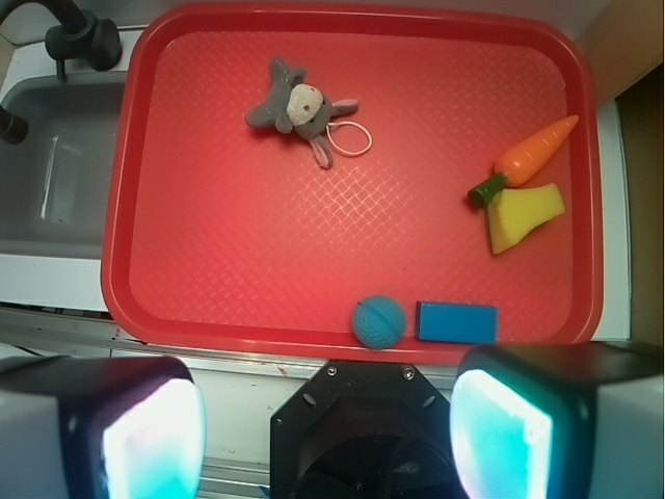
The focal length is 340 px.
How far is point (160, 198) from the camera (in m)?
0.29
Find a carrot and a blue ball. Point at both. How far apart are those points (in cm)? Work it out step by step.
Carrot: at (533, 153), depth ≈ 26.2 cm
Blue ball: at (378, 321), depth ≈ 23.8 cm
Gap in the image plane ≈ 18.1 cm
Depth gap = 26.2 − 23.8 = 2.4 cm
Total distance = √(gap in the image plane² + depth gap²) = √(18.1² + 2.4²) = 18.3 cm
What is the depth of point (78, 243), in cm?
30.1
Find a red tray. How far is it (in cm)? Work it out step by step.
Location: (157, 240)
Edge pixels: (114, 167), (600, 197)
Apparent size = √((600 − 114)² + (197 − 167)²) = 487 px
True size ≈ 40.2 cm
Distance = focal length × true size ÷ apparent size = 340 × 40.2 ÷ 487 = 28.1 cm
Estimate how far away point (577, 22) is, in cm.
27.6
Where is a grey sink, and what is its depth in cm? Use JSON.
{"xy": [52, 177], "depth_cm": 31.1}
